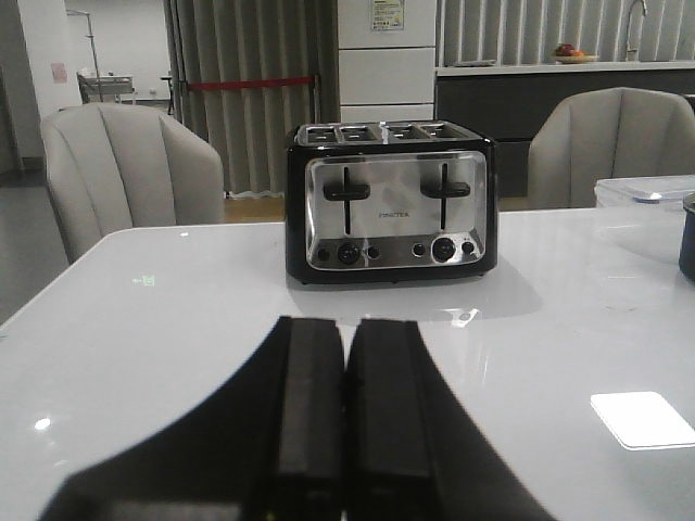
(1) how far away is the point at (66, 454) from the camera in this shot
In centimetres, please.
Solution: 39.0 cm
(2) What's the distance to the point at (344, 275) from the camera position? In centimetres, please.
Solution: 64.3 cm
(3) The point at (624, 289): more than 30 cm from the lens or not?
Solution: yes
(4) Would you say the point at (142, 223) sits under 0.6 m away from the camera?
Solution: no
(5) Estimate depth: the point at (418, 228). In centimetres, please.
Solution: 64.0 cm
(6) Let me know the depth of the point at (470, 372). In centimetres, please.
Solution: 47.4 cm
